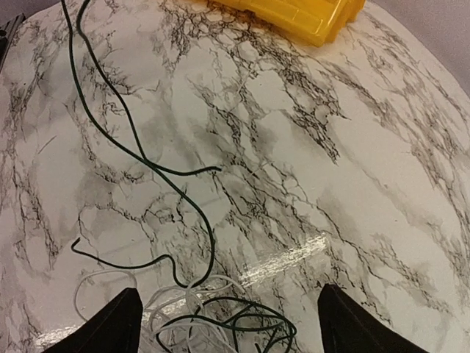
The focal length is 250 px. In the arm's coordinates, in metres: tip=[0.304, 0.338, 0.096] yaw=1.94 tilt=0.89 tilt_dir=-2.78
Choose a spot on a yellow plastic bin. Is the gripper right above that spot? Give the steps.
Yellow plastic bin: pixel (313, 20)
Going straight down, the gripper lands at: (229, 295)
Gap right in the image ~ 0.099 m
Gap up in the image ~ 0.269 m
Image right, in the arm's axes = (cos(yaw), sin(yaw)) = (cos(1.94), sin(1.94)) = (-0.361, 0.933)
Image up, in the arm's axes = (-sin(yaw), cos(yaw)) = (-0.933, -0.361)
Move = gap right * image right + gap up * image up = 0.099 * (-0.361, 0.933) + 0.269 * (-0.933, -0.361) = (-0.287, -0.005) m
Goal = tip + move = (0.304, 0.338) + (-0.287, -0.005) = (0.017, 0.333) m
Distance to move = sqrt((-0.287)**2 + (-0.005)**2) = 0.287 m
Lined up (within 0.02 m)? 0.287 >= 0.02, so no
